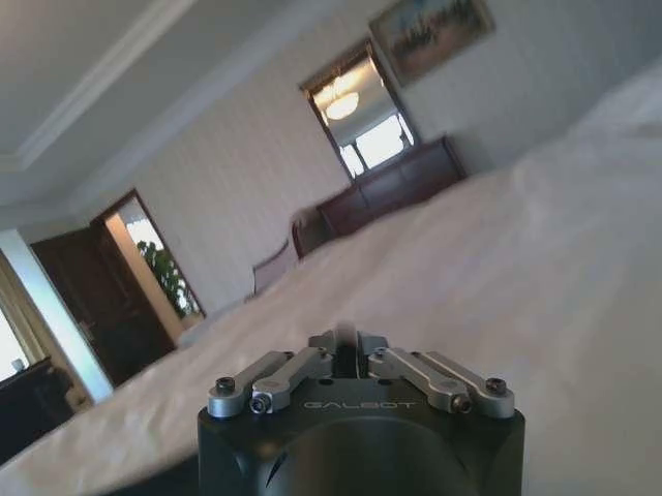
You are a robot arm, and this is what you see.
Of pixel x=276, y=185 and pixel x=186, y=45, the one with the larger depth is pixel x=276, y=185.
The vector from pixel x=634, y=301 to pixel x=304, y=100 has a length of 3.61 m.
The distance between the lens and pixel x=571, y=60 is 2.82 m.
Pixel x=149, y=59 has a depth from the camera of 3.02 m.
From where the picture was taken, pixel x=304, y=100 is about 3.57 m away.
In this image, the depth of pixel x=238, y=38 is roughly 3.38 m.
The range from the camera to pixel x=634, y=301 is 0.25 m.
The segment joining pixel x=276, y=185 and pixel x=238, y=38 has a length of 1.29 m.
